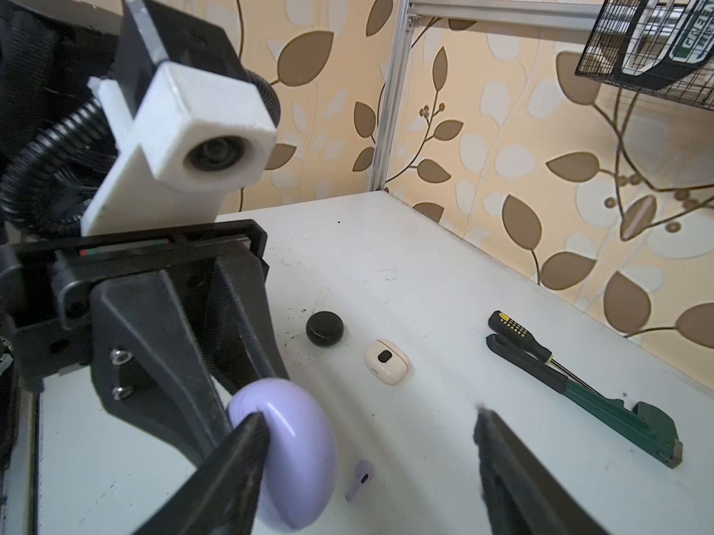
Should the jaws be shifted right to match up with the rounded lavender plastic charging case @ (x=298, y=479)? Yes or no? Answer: No
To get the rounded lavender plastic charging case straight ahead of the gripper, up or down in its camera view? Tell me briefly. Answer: Should be down.
